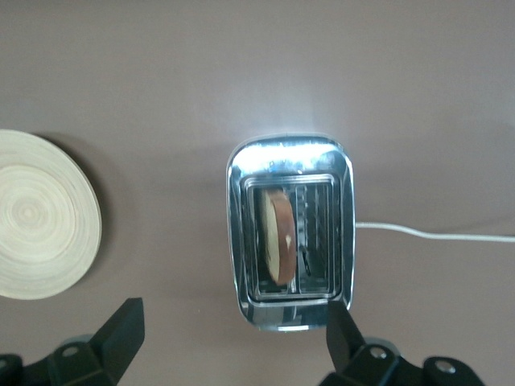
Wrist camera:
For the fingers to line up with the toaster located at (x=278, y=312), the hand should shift 0.036 m to the right.
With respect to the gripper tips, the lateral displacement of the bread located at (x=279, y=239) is 0.033 m to the right.
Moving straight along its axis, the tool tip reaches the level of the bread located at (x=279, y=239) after 0.165 m.
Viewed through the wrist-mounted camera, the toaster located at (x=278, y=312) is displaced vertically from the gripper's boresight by 0.116 m down.
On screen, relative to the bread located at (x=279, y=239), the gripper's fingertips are lower.
